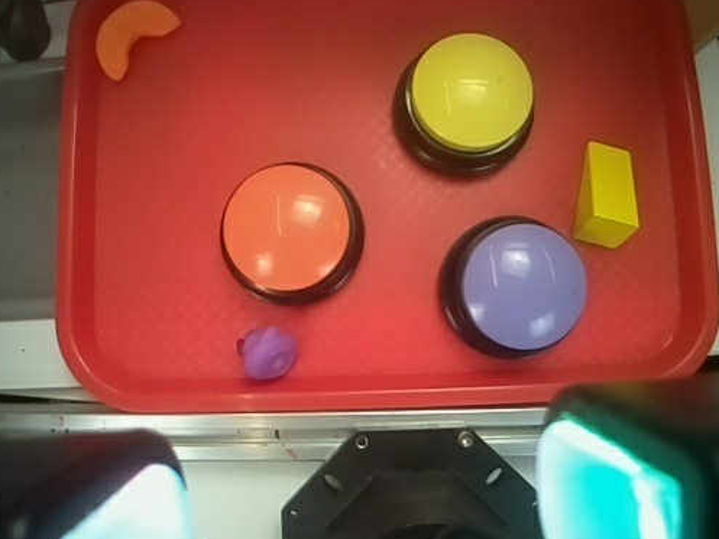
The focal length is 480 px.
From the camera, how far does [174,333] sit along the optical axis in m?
0.291

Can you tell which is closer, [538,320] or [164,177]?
[538,320]

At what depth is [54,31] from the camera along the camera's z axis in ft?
1.053

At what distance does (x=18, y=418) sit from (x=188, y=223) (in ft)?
0.529

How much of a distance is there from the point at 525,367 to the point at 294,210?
0.169 m

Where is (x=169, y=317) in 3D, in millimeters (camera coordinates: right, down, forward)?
(-117, 29, 293)

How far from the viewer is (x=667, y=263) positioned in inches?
11.73

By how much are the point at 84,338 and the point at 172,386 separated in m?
0.060

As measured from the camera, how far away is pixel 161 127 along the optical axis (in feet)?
1.009

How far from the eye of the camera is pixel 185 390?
277 mm

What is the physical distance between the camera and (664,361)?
11.23 inches

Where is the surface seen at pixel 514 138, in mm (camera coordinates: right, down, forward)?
(90, -77, 277)

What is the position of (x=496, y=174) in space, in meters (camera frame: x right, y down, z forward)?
(0.087, -0.061, 0.304)

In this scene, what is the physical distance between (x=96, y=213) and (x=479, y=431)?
0.273m

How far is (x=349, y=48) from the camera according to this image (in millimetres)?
314

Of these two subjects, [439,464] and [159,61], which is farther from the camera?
[159,61]

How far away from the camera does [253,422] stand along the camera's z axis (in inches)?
10.81

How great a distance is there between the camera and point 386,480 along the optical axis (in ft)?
0.819

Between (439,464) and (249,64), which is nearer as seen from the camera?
(439,464)

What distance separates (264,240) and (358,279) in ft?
0.212

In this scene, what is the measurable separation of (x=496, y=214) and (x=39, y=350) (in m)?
0.300
